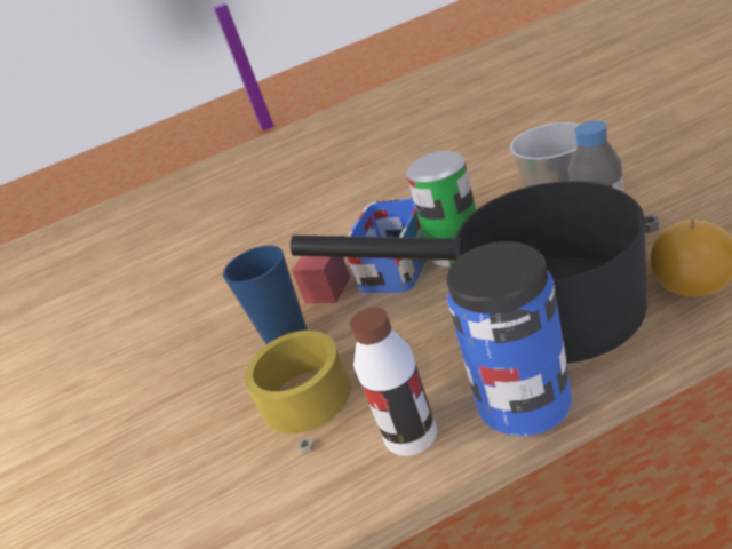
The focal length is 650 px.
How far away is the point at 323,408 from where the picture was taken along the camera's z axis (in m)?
0.604

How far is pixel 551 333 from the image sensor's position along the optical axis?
0.484 meters

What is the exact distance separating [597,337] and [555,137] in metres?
0.317

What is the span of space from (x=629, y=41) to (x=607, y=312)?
81.9 centimetres

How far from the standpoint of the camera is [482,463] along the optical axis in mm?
524

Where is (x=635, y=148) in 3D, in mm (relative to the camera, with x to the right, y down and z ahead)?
(358, -168, 864)

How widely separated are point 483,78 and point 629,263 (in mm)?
790

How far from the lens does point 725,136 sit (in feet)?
2.697

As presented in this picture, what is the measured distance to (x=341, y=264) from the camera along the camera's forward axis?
0.784m

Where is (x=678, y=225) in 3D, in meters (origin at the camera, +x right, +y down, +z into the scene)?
(0.287, -0.045, 0.595)

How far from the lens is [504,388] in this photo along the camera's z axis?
0.500 meters

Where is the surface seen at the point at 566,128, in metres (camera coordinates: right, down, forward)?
(0.241, -0.175, 0.781)

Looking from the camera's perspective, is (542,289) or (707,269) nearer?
(542,289)

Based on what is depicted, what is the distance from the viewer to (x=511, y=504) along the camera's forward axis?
1.397 metres

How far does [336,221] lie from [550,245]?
1.119 feet

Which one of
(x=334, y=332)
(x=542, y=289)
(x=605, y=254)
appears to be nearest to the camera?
(x=542, y=289)

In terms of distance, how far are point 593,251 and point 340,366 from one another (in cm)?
29.4

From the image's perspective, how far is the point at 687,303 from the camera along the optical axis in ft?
1.979

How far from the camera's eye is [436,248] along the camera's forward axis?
62.8 centimetres

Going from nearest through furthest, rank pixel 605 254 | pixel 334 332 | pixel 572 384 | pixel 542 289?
1. pixel 542 289
2. pixel 572 384
3. pixel 605 254
4. pixel 334 332

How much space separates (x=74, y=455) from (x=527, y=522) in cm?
98.7

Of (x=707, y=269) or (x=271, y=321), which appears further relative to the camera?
(x=271, y=321)

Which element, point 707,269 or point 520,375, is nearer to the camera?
point 520,375
